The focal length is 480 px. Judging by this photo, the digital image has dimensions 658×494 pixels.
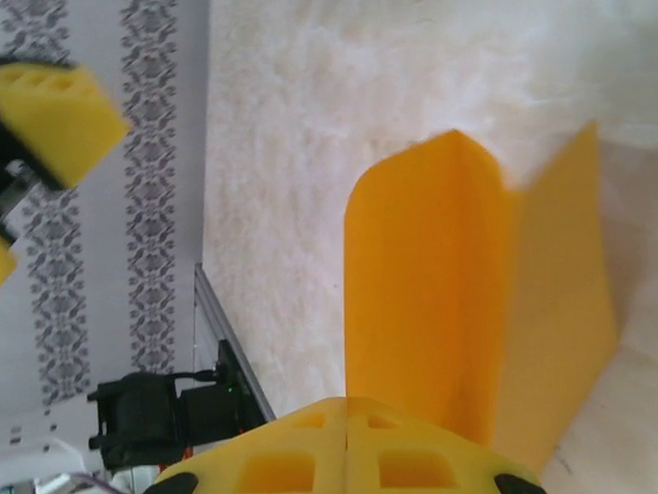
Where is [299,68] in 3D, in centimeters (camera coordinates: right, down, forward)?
(-2.2, -13.2, 34.8)

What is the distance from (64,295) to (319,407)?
2.398ft

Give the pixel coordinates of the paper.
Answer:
(466, 286)

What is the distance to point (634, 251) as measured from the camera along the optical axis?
0.439 ft

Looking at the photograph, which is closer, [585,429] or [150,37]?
[585,429]

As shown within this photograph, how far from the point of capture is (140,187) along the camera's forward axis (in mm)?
694

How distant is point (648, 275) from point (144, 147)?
66.7 centimetres

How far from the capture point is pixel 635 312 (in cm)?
13.4

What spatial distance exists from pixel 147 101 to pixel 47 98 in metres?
0.524

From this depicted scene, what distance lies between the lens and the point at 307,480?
0.234 ft

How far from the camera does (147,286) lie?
749 mm

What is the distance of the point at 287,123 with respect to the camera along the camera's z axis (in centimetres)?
37.6

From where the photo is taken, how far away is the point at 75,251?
0.689 meters

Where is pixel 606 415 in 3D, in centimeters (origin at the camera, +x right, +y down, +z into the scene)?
(8.7, 5.2, 14.4)

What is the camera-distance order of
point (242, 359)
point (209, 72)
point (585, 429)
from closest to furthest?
1. point (585, 429)
2. point (242, 359)
3. point (209, 72)

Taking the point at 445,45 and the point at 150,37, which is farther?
the point at 150,37

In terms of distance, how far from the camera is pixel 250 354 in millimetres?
504

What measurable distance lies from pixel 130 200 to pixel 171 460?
389 mm
